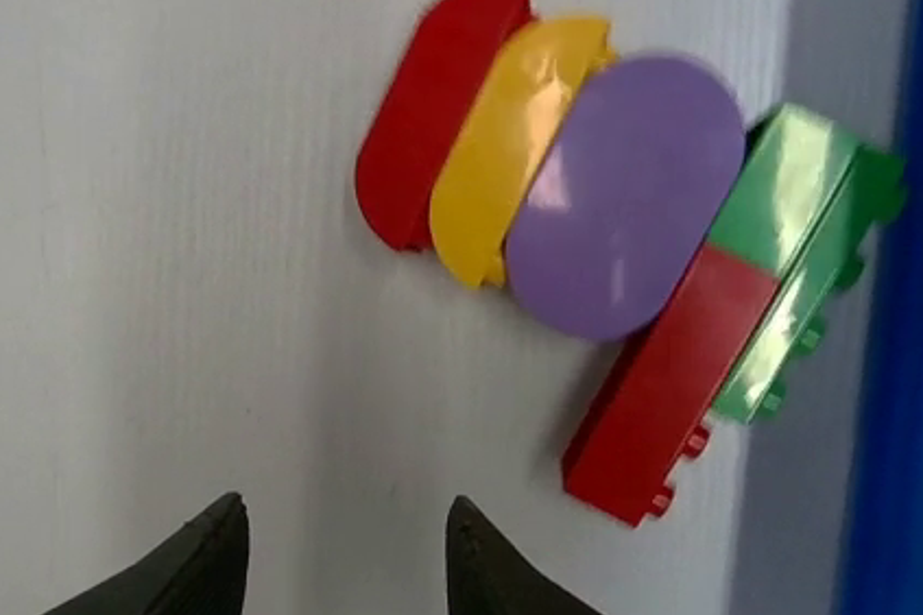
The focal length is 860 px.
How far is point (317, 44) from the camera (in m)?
0.221
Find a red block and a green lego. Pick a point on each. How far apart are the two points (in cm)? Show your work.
Red block: at (644, 424), depth ~ 19.1 cm
Green lego: at (867, 199), depth ~ 17.6 cm
Offset across the image ~ 6.3 cm
Depth offset = 19.1 - 17.6 = 1.5 cm
Straight-line distance = sqrt(offset across the image**2 + depth offset**2) = sqrt(6.3**2 + 1.5**2) = 6.5 cm
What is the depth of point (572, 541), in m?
0.230
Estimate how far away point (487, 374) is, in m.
0.227
